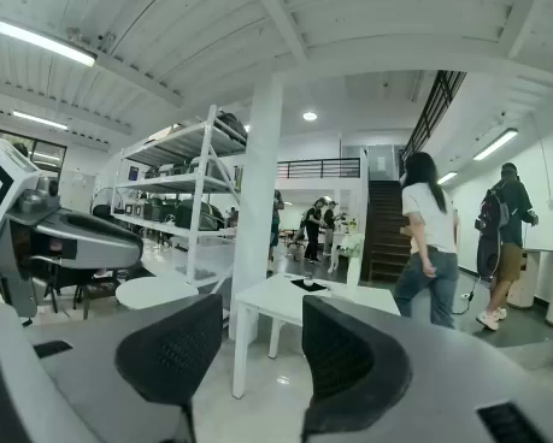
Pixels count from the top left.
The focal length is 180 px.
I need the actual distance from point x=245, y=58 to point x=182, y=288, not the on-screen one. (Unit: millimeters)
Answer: ~2333 millimeters
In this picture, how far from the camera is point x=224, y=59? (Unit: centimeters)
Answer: ~156.8 centimeters
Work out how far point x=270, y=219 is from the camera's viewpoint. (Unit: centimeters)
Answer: ~171.5 centimeters
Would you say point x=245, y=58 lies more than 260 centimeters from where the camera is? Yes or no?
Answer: No
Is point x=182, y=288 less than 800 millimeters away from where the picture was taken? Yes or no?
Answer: No
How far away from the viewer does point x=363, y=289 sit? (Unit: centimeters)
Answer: ~113.4 centimeters
